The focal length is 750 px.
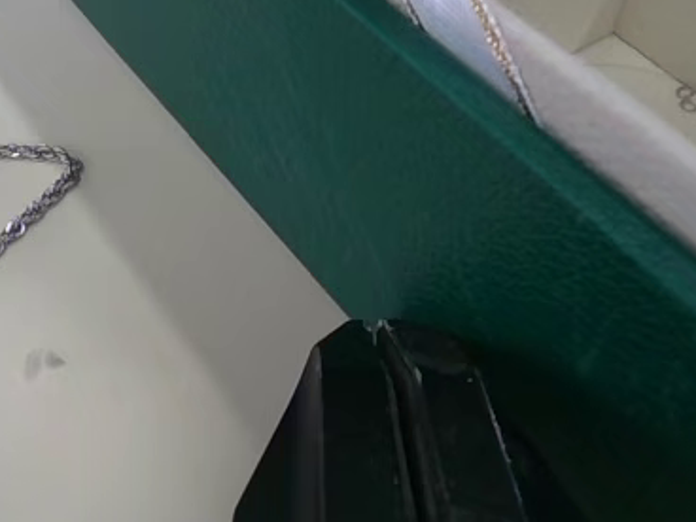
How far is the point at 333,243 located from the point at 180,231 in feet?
0.112

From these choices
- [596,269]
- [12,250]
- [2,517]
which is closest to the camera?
[596,269]

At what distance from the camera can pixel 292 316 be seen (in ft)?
0.393

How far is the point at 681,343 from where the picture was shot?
61 mm

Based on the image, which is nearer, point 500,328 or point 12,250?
point 500,328

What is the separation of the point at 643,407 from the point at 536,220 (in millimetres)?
19

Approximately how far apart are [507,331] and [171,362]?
0.059 metres

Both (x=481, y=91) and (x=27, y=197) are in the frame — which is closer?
(x=481, y=91)

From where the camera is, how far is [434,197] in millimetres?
78

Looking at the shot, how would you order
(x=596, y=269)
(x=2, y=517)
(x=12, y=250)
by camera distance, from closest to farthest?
(x=596, y=269) < (x=2, y=517) < (x=12, y=250)

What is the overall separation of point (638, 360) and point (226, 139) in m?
0.080

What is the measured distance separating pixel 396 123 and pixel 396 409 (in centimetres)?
2.9

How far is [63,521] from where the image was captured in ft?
0.328

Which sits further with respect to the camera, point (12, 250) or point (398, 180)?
point (12, 250)

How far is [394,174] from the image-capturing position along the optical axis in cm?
8.2

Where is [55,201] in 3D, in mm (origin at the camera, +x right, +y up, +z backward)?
(-52, 11, -131)

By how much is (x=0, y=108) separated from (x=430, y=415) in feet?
0.371

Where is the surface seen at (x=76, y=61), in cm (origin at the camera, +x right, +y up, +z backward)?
(-5.6, 4.1, -15.0)

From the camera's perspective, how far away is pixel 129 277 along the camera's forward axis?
123mm

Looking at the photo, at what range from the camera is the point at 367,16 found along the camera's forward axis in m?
0.075

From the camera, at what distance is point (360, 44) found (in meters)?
0.077

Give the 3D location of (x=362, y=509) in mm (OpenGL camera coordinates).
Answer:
(1, -20, -60)

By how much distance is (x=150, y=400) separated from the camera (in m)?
0.111
